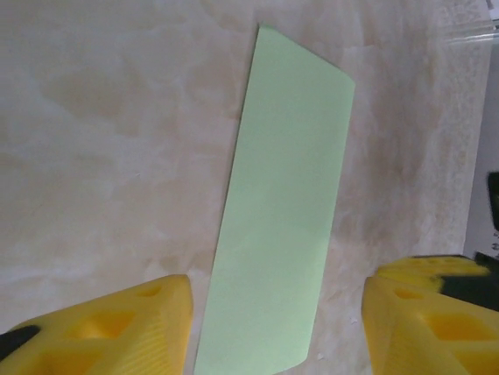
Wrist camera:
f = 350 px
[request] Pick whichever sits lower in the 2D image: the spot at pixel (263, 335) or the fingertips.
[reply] The spot at pixel (263, 335).
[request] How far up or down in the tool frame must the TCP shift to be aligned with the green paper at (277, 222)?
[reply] Down by 4.8 cm.
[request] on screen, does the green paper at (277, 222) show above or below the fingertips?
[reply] Above.
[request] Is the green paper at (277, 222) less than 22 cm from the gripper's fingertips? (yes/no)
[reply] Yes.
